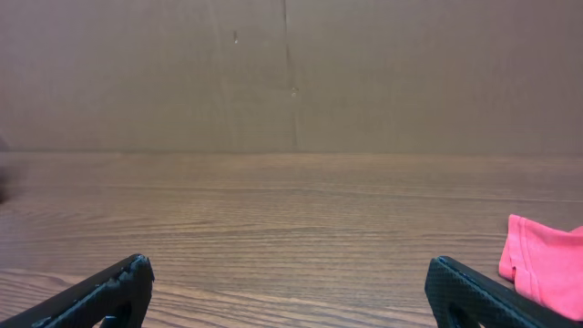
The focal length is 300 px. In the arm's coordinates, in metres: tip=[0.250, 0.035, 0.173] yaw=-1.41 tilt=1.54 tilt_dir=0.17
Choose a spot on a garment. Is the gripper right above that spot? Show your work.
Garment: pixel (541, 261)
Where the gripper would land: below the picture
Error right in the picture ≈ 0.259 m
Error up in the picture ≈ 0.171 m
Picture right, in the arm's axes = (cos(yaw), sin(yaw)) = (cos(-1.41), sin(-1.41)) = (0.160, -0.987)
Picture up, in the arm's axes = (-sin(yaw), cos(yaw)) = (0.987, 0.160)
Move = error right * picture right + error up * picture up = 0.259 * (0.160, -0.987) + 0.171 * (0.987, 0.160) = (0.210, -0.228) m
New position = tip + move = (0.250, 0.035) + (0.210, -0.228) = (0.460, -0.193) m
Length of the move = sqrt(0.210^2 + (-0.228)^2) = 0.310 m
Lined up (within 0.02 m)? 0.310 >= 0.02, so no
